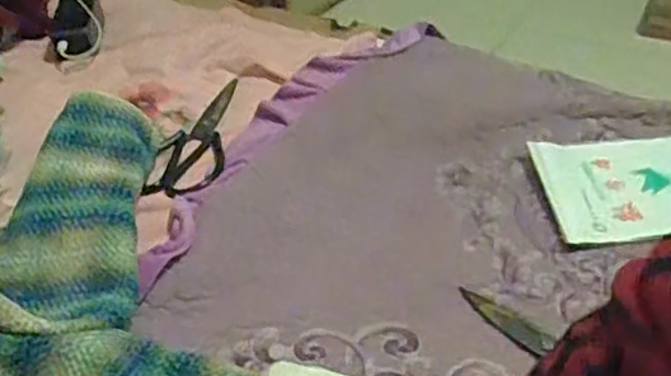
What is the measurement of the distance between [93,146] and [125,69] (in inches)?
10.31

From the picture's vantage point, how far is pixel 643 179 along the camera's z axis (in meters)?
0.753

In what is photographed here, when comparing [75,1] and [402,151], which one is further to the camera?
[75,1]

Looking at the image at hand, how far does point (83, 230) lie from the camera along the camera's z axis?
0.645 meters

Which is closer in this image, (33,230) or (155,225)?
(33,230)

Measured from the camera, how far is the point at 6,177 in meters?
0.803

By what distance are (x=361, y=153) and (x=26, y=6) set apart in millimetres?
574

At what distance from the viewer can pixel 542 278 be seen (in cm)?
66.4

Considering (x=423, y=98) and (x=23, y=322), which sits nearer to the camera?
(x=23, y=322)

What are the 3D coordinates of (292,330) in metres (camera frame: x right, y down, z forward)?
(-0.036, 0.121, 0.635)

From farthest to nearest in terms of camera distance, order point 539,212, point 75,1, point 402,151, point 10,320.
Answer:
point 75,1 > point 402,151 > point 539,212 > point 10,320

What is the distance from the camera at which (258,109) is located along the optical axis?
860 mm

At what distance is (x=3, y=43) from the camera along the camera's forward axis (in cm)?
96.6

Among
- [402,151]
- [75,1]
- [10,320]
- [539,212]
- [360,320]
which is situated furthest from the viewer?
[75,1]

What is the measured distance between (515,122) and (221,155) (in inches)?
12.83

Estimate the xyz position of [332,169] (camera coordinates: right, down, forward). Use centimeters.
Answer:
(-0.4, -1.9, 77.8)

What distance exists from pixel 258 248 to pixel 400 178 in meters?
0.168

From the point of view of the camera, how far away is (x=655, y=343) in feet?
1.102

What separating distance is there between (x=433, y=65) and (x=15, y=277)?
1.754 feet

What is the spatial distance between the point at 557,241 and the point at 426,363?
185mm

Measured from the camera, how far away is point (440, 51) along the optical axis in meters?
0.950

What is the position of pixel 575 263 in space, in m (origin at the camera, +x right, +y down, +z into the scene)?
(0.213, 0.067, 0.677)

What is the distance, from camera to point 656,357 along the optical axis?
33.5 centimetres
